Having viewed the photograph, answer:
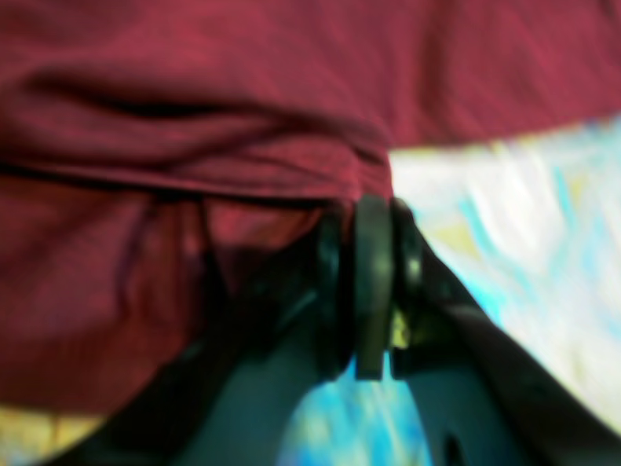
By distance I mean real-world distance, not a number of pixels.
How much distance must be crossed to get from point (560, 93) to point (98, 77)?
0.434 feet

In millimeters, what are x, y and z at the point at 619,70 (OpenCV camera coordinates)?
(100, -53, 128)

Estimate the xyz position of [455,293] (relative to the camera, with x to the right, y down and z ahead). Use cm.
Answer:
(2.8, 1.2, 7.8)

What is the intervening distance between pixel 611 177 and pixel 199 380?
0.450ft

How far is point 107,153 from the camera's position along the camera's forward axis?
11.9cm

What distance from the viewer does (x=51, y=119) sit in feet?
0.388

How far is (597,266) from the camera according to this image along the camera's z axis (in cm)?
12.7

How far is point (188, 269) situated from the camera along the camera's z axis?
12.1cm

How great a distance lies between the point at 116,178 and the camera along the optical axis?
120 millimetres

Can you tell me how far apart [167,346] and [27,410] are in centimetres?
3.8

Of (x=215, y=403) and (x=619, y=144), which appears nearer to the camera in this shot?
(x=215, y=403)

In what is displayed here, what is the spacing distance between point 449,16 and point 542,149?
50mm

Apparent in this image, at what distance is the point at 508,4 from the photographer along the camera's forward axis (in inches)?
4.97

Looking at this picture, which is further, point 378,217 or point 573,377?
point 573,377

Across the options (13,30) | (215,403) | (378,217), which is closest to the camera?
(215,403)

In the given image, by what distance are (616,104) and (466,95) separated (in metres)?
0.052

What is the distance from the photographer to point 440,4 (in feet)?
0.416

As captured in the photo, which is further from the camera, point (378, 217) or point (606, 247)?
point (606, 247)

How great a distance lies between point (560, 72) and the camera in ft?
0.415

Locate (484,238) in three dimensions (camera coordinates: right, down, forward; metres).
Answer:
(0.054, 0.002, 0.126)

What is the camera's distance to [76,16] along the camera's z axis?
121mm

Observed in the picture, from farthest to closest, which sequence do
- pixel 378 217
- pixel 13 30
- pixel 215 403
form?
pixel 13 30 > pixel 378 217 > pixel 215 403
